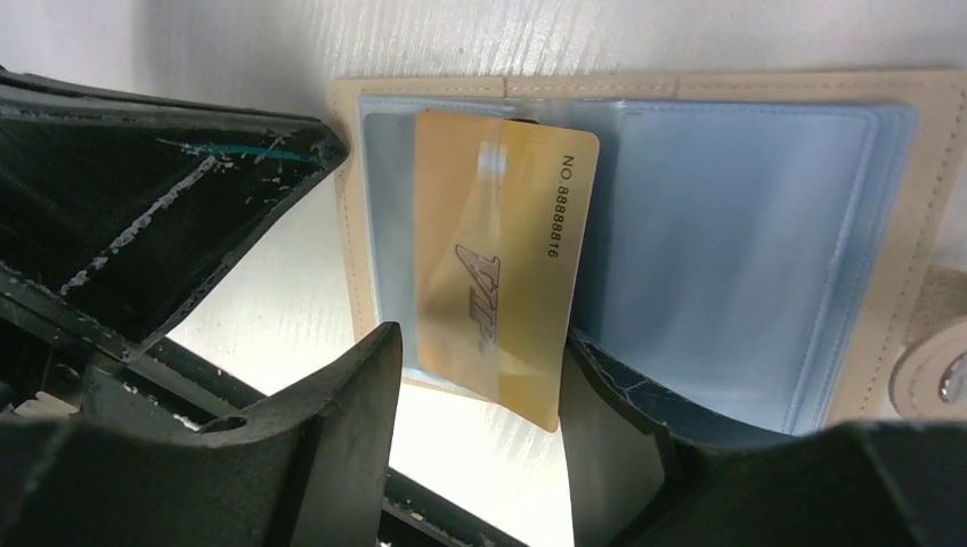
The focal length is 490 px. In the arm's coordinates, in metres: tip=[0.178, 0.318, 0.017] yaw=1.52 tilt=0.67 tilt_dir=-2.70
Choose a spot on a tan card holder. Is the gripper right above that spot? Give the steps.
Tan card holder: at (925, 90)
Going straight down, the gripper lands at: (475, 330)
Gap right in the picture: about 0.100 m
Gap up in the picture: about 0.068 m
Picture right, in the arm's axes = (cos(yaw), sin(yaw)) = (cos(1.52), sin(1.52)) = (0.051, 0.999)
Picture up, in the arm's axes = (-sin(yaw), cos(yaw)) = (-0.999, 0.051)
Move = gap right * picture right + gap up * picture up = 0.100 * (0.051, 0.999) + 0.068 * (-0.999, 0.051) = (-0.063, 0.103) m
Goal = tip + move = (0.178, 0.318) + (-0.063, 0.103) = (0.115, 0.421) m
Length of the move = sqrt((-0.063)^2 + 0.103^2) = 0.121 m
Lined up (within 0.02 m)? 0.121 >= 0.02, so no
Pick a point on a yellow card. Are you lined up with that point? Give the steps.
Yellow card: at (505, 171)
Going straight down, the gripper lands at: (475, 330)
Gap right in the picture: about 0.010 m
Gap up in the picture: about 0.049 m
Picture right, in the arm's axes = (cos(yaw), sin(yaw)) = (cos(1.52), sin(1.52)) = (0.051, 0.999)
Picture up, in the arm's axes = (-sin(yaw), cos(yaw)) = (-0.999, 0.051)
Move = gap right * picture right + gap up * picture up = 0.010 * (0.051, 0.999) + 0.049 * (-0.999, 0.051) = (-0.048, 0.012) m
Goal = tip + move = (0.178, 0.318) + (-0.048, 0.012) = (0.130, 0.330) m
Length of the move = sqrt((-0.048)^2 + 0.012^2) = 0.049 m
Lined up (within 0.02 m)? 0.049 >= 0.02, so no
